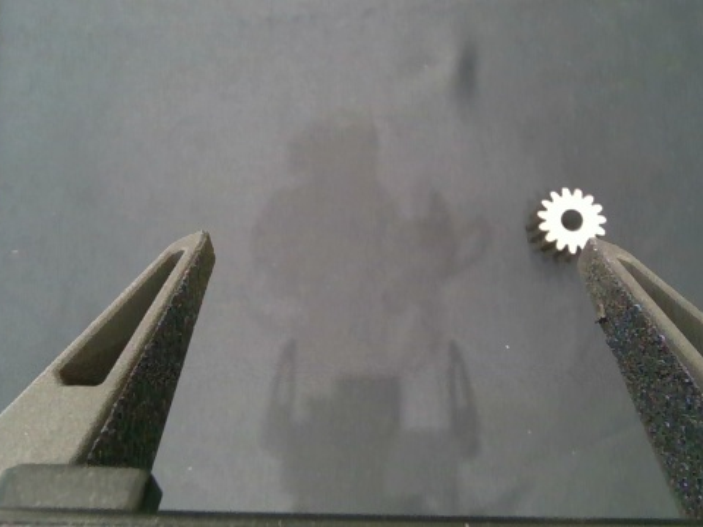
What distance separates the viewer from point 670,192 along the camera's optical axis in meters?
0.326

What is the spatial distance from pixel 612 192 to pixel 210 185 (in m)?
0.279

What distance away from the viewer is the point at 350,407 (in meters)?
0.300

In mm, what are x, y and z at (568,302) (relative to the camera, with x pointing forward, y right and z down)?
(311, 143, 26)

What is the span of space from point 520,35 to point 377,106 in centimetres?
12.3

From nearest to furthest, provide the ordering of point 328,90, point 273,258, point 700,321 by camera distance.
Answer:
point 700,321
point 273,258
point 328,90

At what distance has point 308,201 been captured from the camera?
12.89 inches

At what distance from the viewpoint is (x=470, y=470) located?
0.956ft

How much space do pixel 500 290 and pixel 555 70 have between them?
17.1cm

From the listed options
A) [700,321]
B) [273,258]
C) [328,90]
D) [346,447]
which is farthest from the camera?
[328,90]

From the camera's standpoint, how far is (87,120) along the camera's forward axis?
0.340m

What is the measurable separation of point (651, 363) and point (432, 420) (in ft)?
0.722

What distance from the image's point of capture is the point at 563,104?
1.114 ft

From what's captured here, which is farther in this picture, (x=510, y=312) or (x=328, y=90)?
(x=328, y=90)

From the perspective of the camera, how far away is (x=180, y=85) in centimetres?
34.5

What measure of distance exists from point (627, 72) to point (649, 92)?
2.2 centimetres

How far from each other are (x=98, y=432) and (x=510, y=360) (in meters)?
0.276

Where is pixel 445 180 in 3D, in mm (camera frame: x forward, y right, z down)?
(329, 65, -57)

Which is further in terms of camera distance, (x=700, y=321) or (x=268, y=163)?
(x=268, y=163)

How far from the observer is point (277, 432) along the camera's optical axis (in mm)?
298

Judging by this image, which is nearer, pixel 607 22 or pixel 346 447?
pixel 346 447

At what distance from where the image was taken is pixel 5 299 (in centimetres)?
31.5

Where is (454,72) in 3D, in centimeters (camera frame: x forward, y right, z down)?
(34.6, 7.6, -14.0)
